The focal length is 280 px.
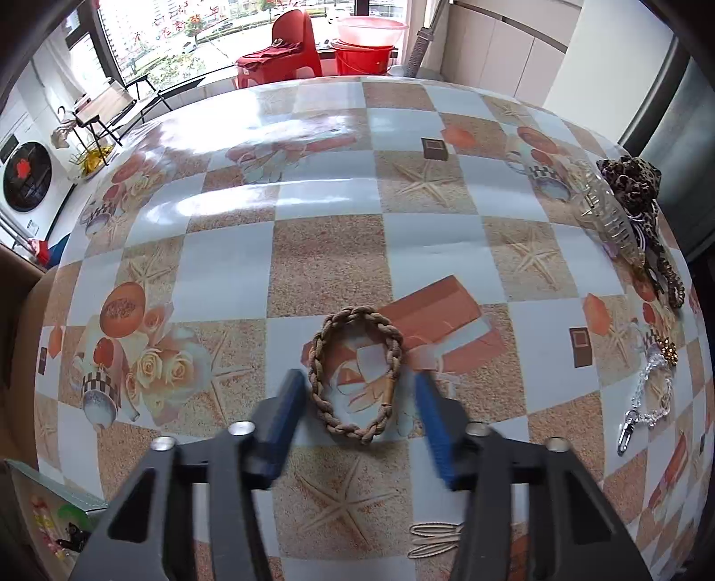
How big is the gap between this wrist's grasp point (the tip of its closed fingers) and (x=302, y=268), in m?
0.065

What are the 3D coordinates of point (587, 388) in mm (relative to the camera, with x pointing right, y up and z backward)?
(140, -51, -122)

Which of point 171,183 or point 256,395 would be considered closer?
point 256,395

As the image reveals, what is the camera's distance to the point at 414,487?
0.348ft

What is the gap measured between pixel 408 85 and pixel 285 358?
0.941 ft

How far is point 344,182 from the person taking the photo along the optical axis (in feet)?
0.559

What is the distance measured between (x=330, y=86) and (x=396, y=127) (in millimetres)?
100

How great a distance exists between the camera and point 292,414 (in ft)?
0.310

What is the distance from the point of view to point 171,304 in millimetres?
138

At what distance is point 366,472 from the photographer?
0.358 ft

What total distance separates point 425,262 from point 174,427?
16.6cm

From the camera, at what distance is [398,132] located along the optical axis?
190 mm

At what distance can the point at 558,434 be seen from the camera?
112mm

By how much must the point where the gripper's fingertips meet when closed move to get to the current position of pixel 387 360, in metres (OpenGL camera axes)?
(0.013, 0.009, 0.004)

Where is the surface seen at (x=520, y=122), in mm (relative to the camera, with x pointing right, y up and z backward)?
(170, 195, -210)

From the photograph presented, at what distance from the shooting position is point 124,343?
0.416ft

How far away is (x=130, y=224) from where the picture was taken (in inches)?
6.35

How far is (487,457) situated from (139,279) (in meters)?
0.212

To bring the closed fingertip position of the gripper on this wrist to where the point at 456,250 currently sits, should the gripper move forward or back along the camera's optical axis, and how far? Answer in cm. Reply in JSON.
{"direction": "forward", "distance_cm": 2.3}

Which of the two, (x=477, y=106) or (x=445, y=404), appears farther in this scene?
(x=477, y=106)

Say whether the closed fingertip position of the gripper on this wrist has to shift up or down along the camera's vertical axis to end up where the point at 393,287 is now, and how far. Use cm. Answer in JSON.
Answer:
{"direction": "up", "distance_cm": 4.4}

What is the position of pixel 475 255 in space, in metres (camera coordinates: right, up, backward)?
(0.068, 0.030, -0.152)

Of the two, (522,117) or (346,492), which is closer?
(346,492)

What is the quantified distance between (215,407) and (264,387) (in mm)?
29

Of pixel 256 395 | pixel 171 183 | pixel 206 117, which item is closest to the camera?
pixel 256 395

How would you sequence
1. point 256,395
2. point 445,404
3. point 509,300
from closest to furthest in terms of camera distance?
1. point 445,404
2. point 256,395
3. point 509,300

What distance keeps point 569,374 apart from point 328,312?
5.73 inches
